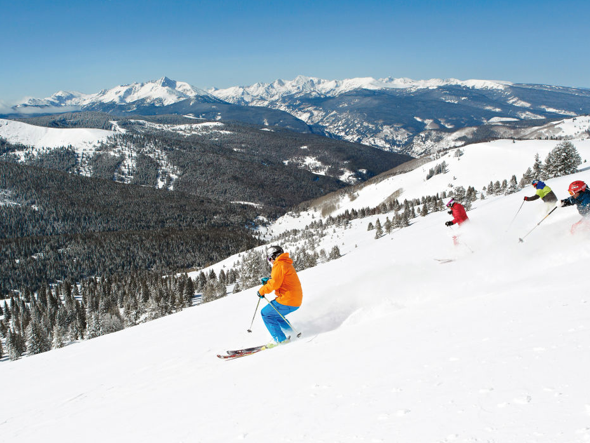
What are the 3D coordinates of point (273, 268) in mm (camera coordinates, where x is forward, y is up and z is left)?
(10461, -1435, 668)

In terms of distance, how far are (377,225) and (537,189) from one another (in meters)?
62.5

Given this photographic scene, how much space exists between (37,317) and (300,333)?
8473 cm

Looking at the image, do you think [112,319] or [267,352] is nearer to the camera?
[267,352]

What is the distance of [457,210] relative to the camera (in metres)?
17.3

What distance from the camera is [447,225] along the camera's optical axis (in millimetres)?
17028

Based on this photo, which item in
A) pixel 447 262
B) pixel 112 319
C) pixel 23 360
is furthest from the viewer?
pixel 112 319

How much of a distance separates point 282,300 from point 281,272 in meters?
0.99

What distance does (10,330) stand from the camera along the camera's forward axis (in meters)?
64.8

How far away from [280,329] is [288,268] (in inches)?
81.9

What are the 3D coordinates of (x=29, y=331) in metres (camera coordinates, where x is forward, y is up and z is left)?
(51.94, -16.94, 40.92)

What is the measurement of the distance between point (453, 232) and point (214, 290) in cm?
5148

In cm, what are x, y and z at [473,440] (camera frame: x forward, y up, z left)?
(383, -240, -195)

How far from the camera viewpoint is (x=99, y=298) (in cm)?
7701

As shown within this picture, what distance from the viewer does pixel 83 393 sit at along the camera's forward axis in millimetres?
11168

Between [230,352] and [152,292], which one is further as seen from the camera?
[152,292]

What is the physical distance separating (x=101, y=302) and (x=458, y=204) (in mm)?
76913

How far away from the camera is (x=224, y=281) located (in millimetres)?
76051

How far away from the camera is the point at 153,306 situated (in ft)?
183

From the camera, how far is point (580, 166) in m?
68.2

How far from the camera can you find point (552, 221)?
1485 centimetres

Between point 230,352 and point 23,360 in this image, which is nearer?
point 230,352

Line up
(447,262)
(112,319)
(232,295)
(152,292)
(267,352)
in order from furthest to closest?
1. (152,292)
2. (112,319)
3. (232,295)
4. (447,262)
5. (267,352)
